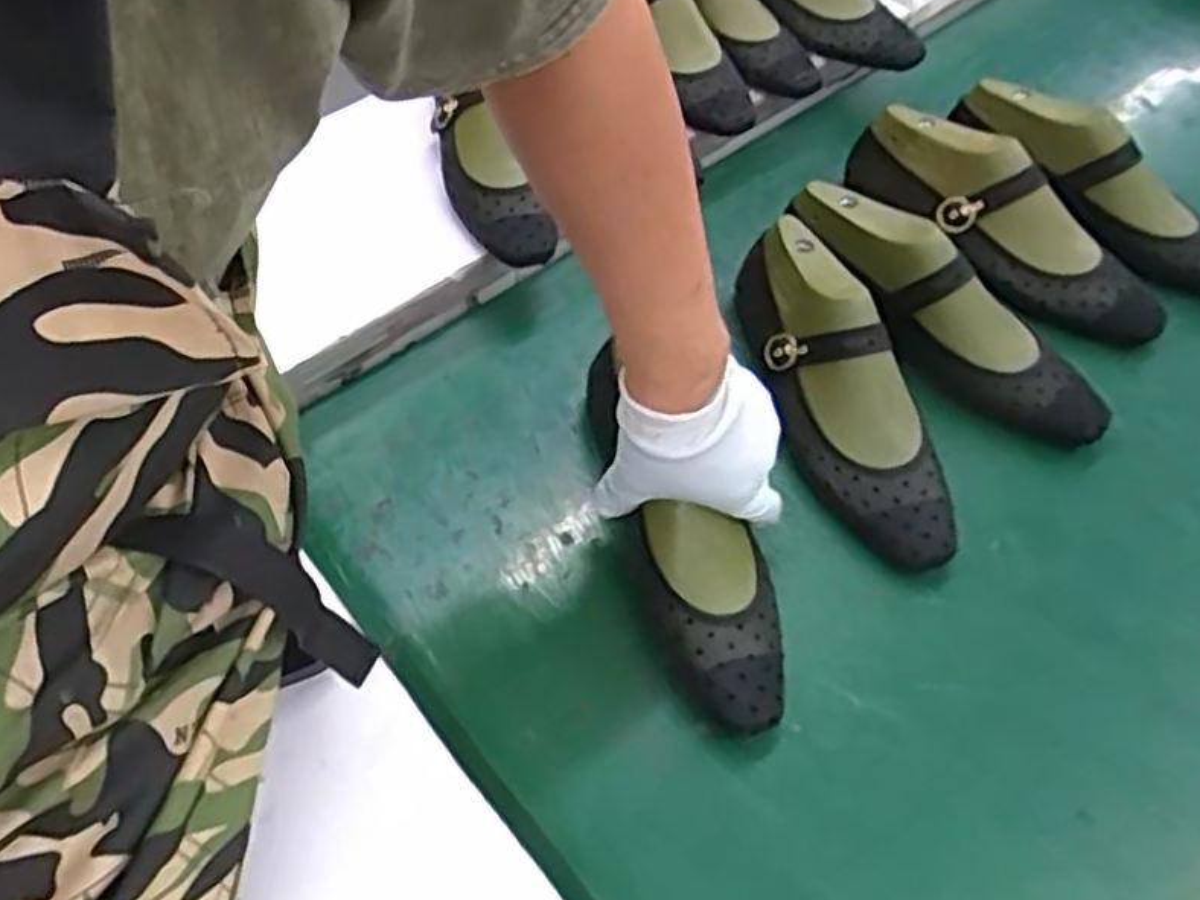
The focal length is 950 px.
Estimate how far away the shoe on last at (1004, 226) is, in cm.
83.7
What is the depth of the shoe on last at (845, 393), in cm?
71.9
